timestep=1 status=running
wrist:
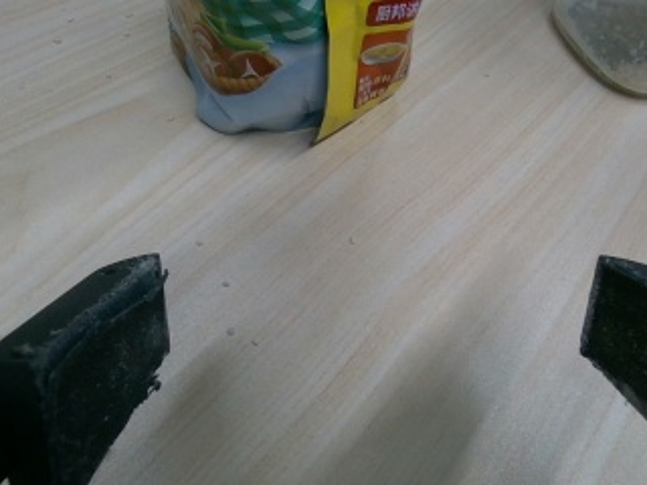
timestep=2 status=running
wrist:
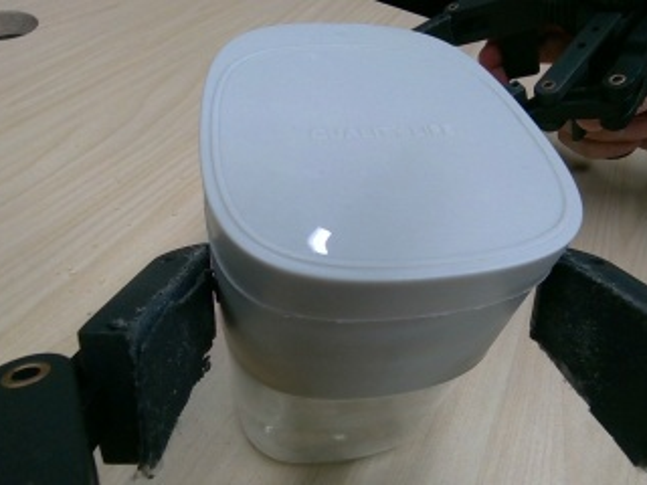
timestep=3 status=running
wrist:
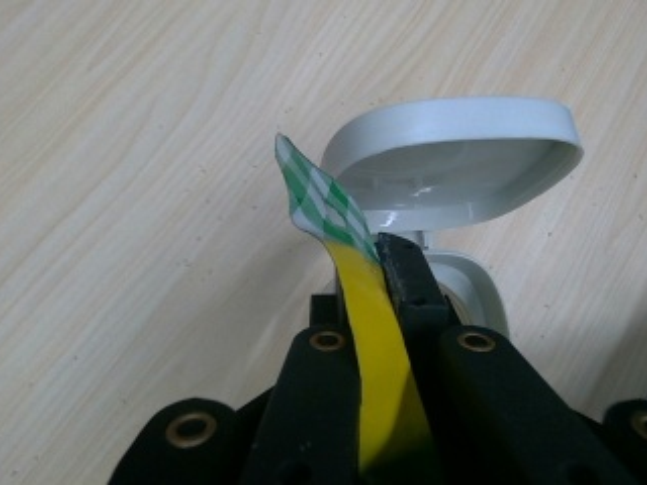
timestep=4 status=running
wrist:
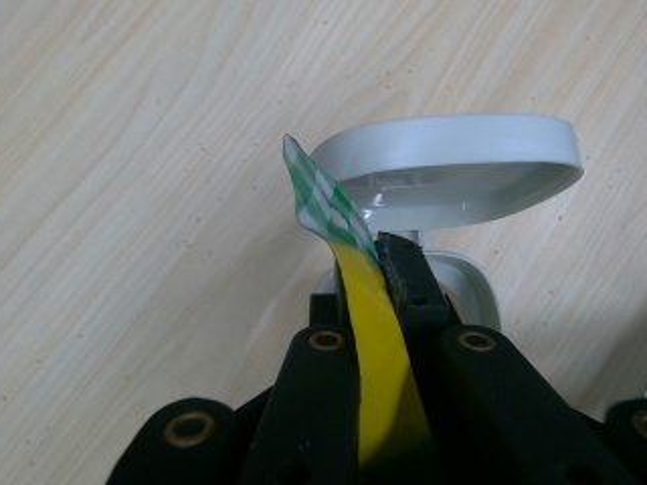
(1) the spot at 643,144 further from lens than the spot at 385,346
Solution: Yes
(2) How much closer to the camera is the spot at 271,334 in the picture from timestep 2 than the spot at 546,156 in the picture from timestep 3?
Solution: 0.054 meters
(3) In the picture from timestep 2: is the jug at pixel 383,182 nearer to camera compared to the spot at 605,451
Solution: Yes
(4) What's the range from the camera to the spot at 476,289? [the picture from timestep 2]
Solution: 0.068 meters
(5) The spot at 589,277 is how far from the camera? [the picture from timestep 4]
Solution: 0.280 meters
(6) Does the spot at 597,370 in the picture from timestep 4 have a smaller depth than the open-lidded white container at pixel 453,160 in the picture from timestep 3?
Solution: No
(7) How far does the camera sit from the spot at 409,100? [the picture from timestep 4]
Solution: 0.285 meters
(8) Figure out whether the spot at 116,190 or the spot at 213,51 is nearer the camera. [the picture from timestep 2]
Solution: The spot at 116,190
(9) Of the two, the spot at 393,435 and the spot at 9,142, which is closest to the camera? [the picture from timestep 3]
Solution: The spot at 393,435
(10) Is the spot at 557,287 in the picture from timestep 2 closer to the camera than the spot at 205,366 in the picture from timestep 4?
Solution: Yes
